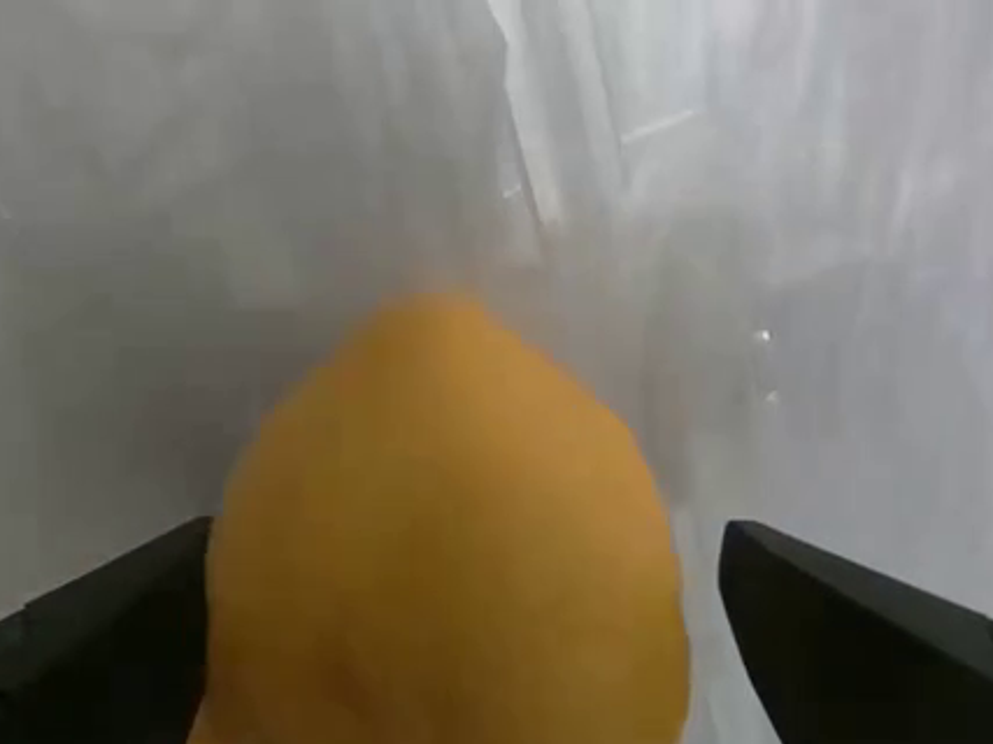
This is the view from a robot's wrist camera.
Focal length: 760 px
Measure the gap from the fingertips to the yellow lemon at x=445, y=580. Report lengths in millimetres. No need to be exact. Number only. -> 28
